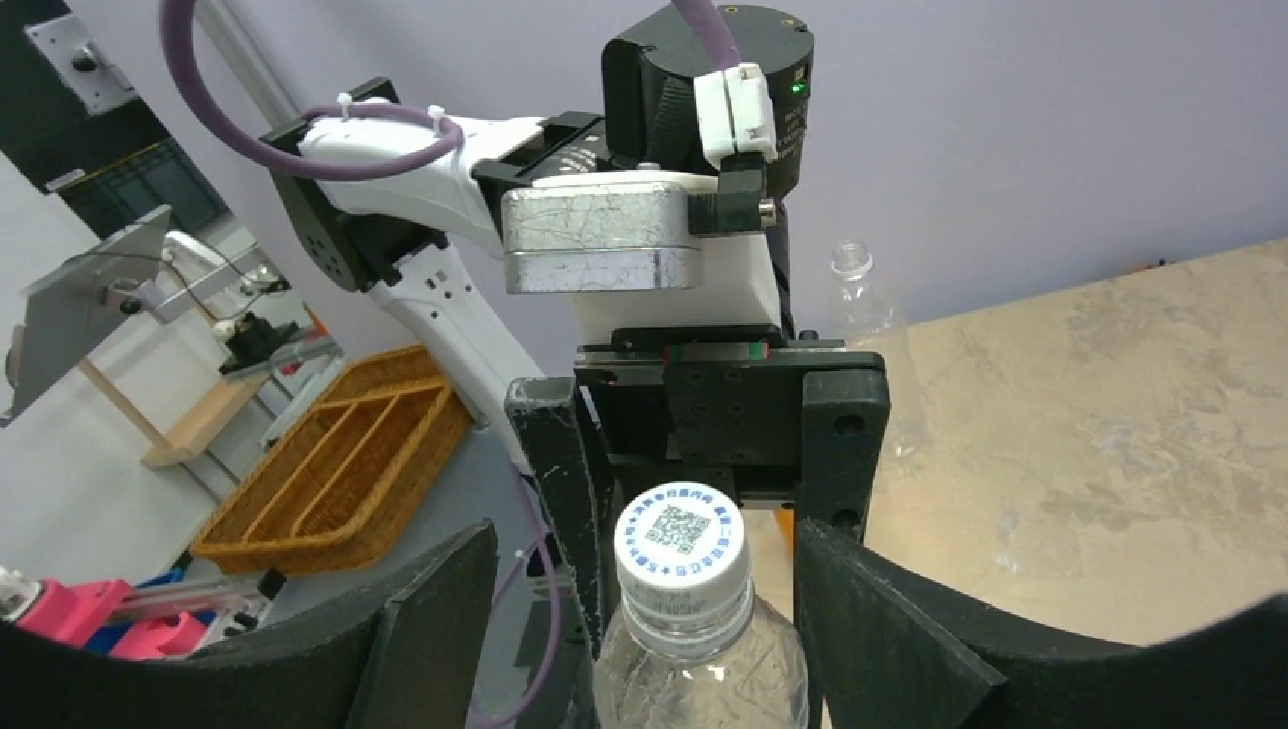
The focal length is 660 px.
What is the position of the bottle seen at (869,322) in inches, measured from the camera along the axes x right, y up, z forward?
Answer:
6.8, 1.6, 20.9
